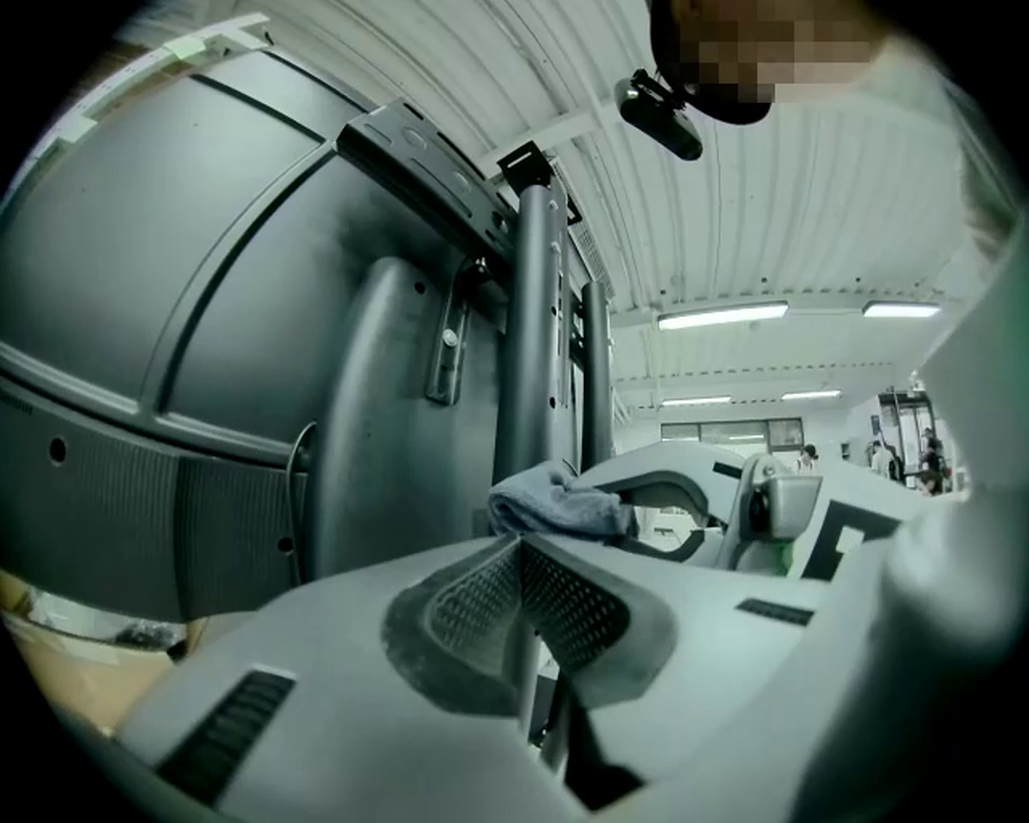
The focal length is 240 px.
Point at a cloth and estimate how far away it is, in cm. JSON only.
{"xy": [537, 499], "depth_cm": 12.7}
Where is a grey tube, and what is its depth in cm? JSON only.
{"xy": [595, 301], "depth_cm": 41.7}
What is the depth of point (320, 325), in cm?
16.0
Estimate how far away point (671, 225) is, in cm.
133.3
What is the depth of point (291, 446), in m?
0.133
